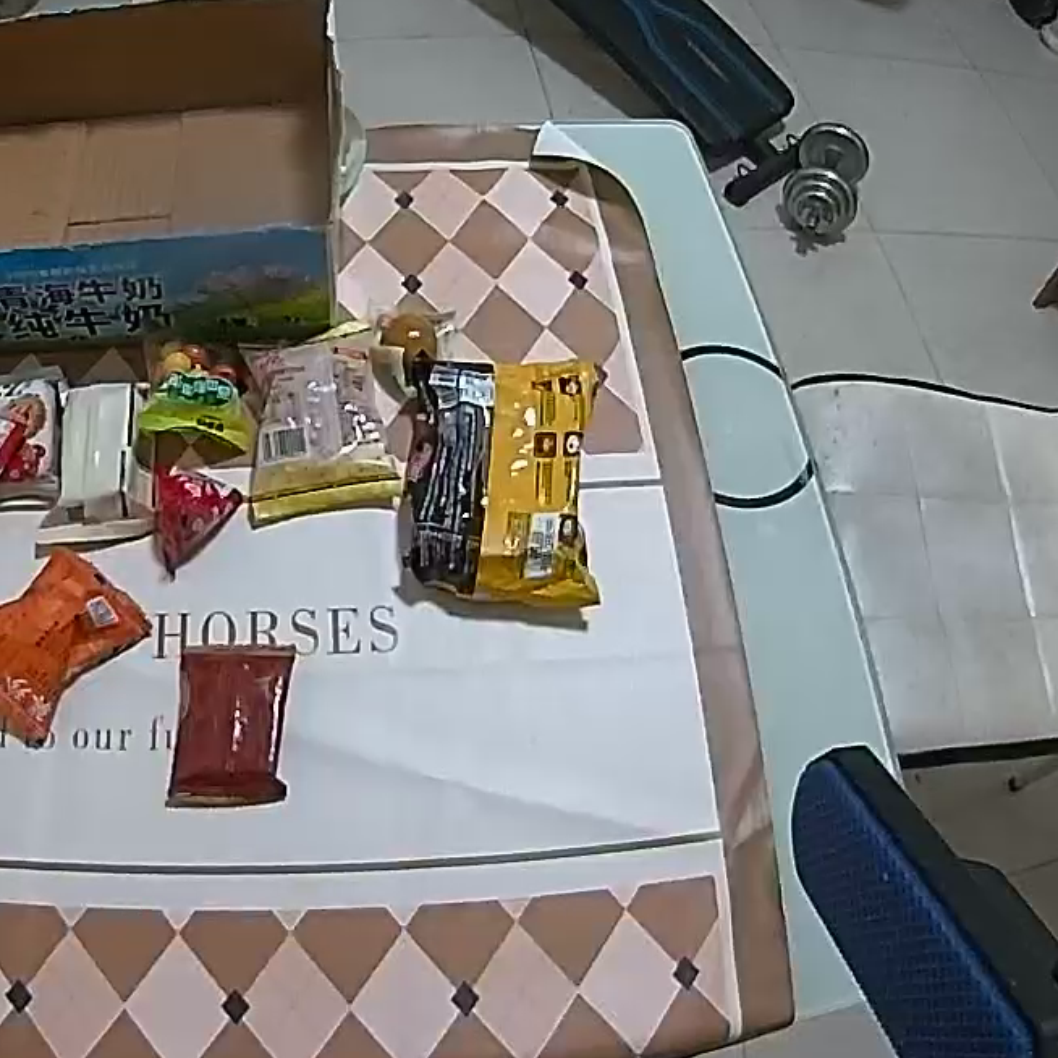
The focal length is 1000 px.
From the camera's view, would pushing the dark red packet located at (233, 722) on its left side make it slide toward the orange packet located at (42, 641)?
No.

Which way should the empty cardboard box located at (104, 172) slide to get farther from the centre of the photo, left or right?
Left.

Moving sideways at a steady speed, the orange packet located at (42, 641) would exit the picture slowest by heading which way, left or right?
Right.

